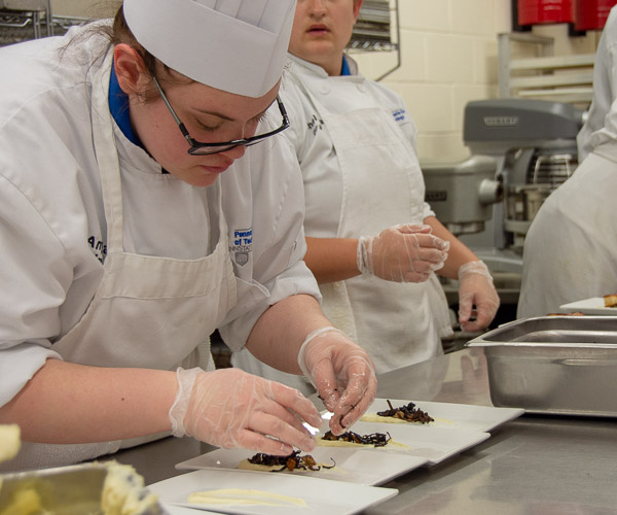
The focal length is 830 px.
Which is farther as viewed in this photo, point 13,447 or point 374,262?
point 374,262

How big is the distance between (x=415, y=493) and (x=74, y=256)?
0.55m

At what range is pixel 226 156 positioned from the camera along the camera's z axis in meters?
1.20

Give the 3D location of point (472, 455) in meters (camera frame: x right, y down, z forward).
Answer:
(0.25, 0.30, 1.24)

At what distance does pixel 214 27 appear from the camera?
115 cm

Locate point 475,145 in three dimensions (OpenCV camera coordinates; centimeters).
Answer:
(72, -48, 354)

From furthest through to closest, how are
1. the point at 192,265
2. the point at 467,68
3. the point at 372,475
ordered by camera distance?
the point at 467,68, the point at 192,265, the point at 372,475

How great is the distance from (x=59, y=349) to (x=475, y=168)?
2.26 meters

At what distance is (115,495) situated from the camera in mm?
629

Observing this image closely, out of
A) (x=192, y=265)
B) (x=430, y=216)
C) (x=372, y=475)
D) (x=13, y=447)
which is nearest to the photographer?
(x=13, y=447)

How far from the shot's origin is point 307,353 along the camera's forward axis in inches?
55.6

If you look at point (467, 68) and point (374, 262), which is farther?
point (467, 68)

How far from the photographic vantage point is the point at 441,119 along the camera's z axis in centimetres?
402

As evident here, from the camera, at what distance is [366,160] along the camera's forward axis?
2199 millimetres

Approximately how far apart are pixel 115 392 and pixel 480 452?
55 cm

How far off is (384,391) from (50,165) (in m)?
0.84

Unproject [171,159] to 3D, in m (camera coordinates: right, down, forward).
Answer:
(-0.20, -0.14, 1.20)

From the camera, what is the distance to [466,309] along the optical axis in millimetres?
2174

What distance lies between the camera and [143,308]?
4.14 feet

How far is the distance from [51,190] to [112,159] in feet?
0.43

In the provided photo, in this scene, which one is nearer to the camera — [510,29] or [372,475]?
[372,475]

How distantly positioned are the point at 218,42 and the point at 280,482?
60 centimetres

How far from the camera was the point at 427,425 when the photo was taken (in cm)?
135
